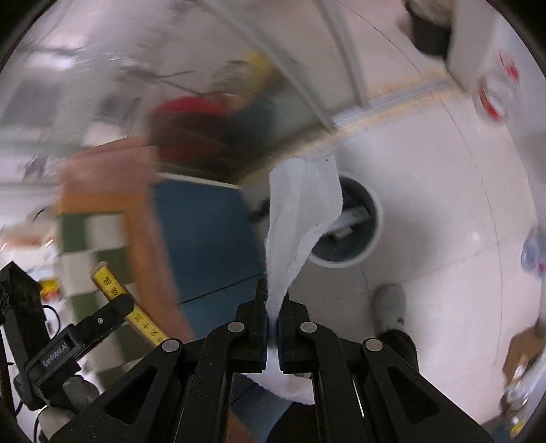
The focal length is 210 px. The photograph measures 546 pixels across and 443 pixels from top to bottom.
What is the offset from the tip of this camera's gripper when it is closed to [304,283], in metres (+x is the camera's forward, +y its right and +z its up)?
(0.689, 0.132, -0.165)

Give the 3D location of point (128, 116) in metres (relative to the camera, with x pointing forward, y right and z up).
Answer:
(0.373, -0.349, 0.283)

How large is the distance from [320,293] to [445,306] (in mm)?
509

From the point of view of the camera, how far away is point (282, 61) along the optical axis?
0.359 meters

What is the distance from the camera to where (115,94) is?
0.951ft

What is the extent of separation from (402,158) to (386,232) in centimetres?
27.1

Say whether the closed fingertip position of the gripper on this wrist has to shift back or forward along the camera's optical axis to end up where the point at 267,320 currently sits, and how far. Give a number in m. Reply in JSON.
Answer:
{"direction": "back", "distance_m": 0.040}

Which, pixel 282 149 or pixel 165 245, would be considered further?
pixel 282 149

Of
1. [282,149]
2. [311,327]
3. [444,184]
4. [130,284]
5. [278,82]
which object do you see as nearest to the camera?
[311,327]

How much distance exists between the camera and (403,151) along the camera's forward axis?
607 mm

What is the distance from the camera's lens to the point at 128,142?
358 millimetres

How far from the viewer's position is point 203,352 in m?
0.063

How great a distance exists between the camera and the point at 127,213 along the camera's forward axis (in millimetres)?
360

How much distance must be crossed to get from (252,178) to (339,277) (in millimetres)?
559

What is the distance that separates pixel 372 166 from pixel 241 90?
0.508 m

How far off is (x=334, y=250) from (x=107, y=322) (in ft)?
1.823

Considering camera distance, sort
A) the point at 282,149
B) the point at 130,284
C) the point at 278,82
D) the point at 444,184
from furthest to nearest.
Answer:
the point at 282,149, the point at 444,184, the point at 278,82, the point at 130,284

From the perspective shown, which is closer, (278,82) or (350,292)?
(278,82)

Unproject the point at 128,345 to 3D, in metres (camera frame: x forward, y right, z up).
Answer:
(0.280, -0.259, -0.206)

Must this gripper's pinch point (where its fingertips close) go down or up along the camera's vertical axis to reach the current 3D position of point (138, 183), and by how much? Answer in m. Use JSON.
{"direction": "up", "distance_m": 0.141}

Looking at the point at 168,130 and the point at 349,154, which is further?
the point at 349,154

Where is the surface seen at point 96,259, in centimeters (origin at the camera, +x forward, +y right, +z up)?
(28.3, -31.4, -4.9)

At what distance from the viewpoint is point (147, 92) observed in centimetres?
33.5

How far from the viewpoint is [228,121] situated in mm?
561

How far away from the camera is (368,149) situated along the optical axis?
67.3cm

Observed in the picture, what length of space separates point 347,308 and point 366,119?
0.723 m

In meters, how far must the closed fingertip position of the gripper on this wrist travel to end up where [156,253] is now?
0.352
